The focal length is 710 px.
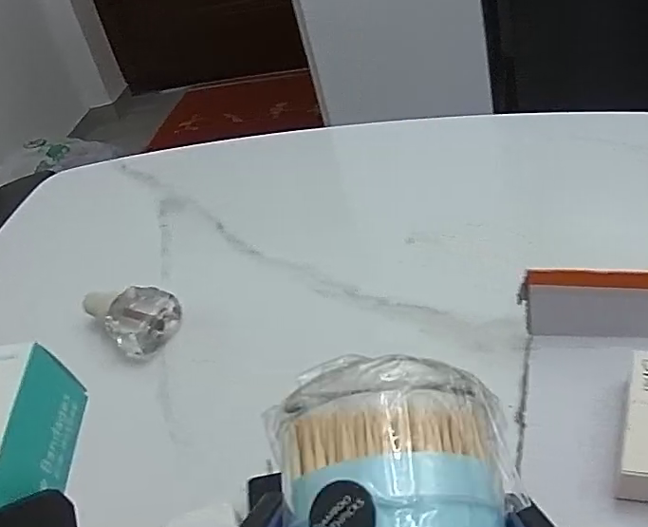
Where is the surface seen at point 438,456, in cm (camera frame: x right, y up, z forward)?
(1.9, -3.2, 11.4)

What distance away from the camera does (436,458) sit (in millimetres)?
113

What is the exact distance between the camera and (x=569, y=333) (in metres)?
0.376

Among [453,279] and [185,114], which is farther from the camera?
[185,114]

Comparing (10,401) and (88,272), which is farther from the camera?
(88,272)

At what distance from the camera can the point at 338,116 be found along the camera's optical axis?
4.689ft

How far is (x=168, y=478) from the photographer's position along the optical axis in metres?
0.373

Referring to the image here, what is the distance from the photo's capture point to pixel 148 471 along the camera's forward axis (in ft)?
1.245

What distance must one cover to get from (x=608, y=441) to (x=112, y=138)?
222.2 centimetres

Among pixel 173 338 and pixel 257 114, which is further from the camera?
pixel 257 114

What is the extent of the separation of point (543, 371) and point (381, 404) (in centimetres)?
27.1

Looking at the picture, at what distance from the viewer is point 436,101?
136.5 centimetres

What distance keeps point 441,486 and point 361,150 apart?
489 millimetres

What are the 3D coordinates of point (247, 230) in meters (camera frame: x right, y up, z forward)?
(-0.058, 0.025, 0.532)

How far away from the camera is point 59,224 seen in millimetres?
616

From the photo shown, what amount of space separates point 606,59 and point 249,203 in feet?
3.135

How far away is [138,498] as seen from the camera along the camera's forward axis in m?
0.367
